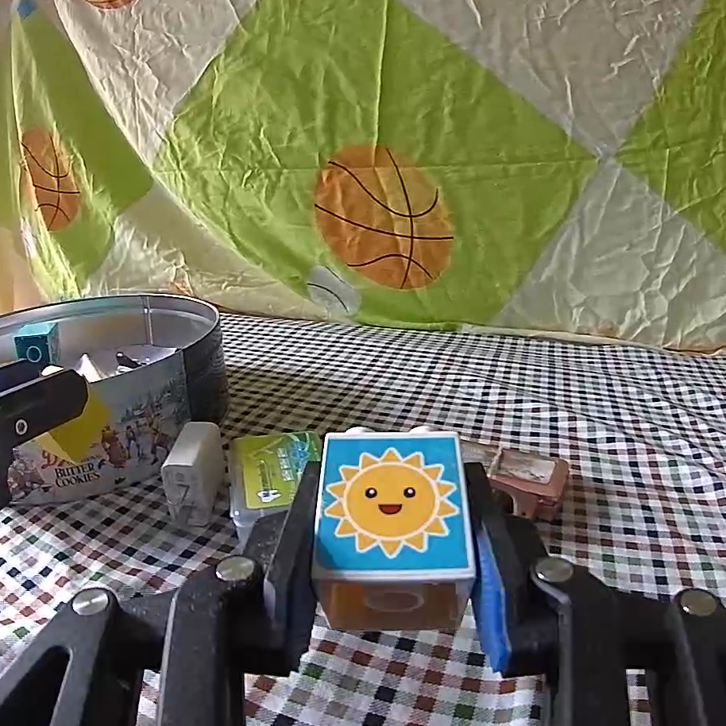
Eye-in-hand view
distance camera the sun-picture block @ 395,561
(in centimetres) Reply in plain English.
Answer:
The distance from the camera to the sun-picture block @ 395,561 is 8.5 cm.
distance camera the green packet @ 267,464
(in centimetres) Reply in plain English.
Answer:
The distance from the camera to the green packet @ 267,464 is 23.9 cm.
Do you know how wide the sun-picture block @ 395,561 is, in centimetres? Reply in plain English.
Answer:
Width-wise, the sun-picture block @ 395,561 comes in at 3.0 cm.
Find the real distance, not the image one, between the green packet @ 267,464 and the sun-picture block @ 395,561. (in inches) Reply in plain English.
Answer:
The distance of the green packet @ 267,464 from the sun-picture block @ 395,561 is about 6.6 in.
